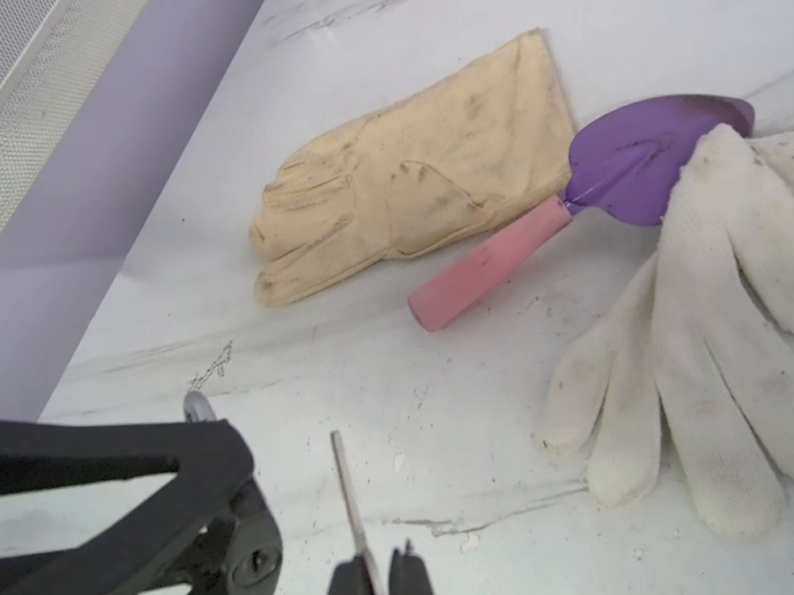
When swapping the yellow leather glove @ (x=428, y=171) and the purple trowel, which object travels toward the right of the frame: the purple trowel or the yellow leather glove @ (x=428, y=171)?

the yellow leather glove

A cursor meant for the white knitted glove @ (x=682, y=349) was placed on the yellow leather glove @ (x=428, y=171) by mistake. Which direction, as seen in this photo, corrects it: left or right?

right

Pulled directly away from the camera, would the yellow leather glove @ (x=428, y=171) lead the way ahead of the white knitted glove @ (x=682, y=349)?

yes

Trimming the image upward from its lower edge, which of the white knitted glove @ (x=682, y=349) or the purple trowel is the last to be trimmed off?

the purple trowel

